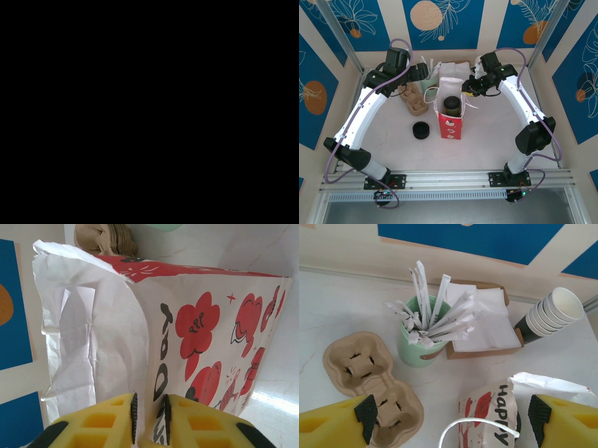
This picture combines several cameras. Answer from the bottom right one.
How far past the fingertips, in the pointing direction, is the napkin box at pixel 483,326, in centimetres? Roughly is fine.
39 cm
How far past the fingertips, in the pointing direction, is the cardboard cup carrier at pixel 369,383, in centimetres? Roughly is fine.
18 cm
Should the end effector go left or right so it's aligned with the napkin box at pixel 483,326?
right
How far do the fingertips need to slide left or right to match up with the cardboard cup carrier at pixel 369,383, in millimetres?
141 mm left
